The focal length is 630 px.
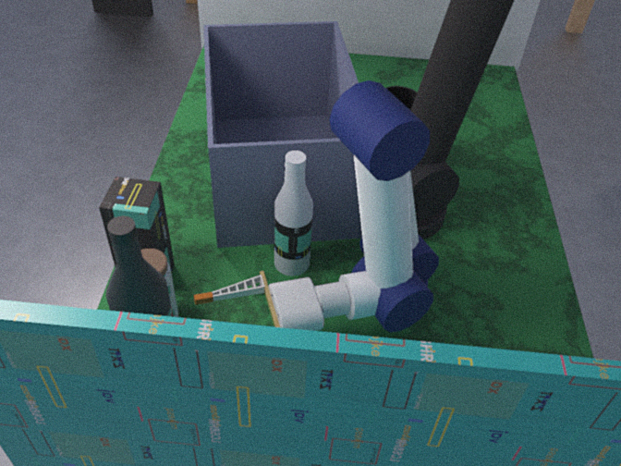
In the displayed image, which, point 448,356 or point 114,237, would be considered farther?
point 114,237

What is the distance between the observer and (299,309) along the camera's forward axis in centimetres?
85.8

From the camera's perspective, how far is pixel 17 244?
1.953m

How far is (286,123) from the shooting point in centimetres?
135.1

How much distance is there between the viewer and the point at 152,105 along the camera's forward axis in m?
2.504

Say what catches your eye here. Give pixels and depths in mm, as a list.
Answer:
- bottle (293, 218): 959 mm

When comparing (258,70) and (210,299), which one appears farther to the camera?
(258,70)

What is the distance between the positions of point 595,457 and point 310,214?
51.2cm

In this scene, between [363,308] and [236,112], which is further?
[236,112]

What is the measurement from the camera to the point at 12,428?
70.4cm

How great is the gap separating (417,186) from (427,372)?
0.525 metres

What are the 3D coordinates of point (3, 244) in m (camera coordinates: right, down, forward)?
(-0.963, 0.036, 1.951)

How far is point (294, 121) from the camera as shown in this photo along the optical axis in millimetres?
1358

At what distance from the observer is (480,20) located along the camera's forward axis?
2.878 ft

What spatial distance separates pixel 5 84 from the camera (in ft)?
8.411

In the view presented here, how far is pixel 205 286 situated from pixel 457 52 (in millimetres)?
536

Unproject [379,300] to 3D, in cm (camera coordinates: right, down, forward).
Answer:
(9.7, 9.6, 88.2)

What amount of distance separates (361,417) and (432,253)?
376 mm
